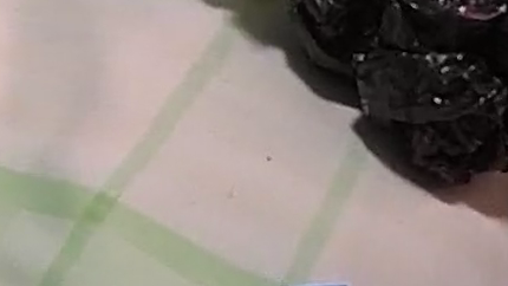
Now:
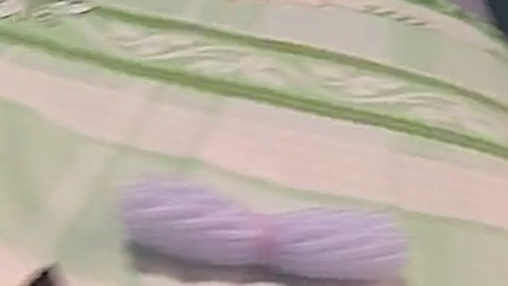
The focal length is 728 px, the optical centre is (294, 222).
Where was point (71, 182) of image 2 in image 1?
out of view
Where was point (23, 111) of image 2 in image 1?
out of view
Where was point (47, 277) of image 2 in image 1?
out of view
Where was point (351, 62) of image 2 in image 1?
out of view
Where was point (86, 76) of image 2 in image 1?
out of view
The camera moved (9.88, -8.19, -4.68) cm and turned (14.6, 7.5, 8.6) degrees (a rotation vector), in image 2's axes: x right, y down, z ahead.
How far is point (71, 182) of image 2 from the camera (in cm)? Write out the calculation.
Match in image 1: out of view, so can't triangulate
Depth by eye ≈ 40.8 cm
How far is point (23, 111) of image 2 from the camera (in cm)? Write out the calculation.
Match in image 1: out of view, so can't triangulate
Depth by eye ≈ 44.8 cm
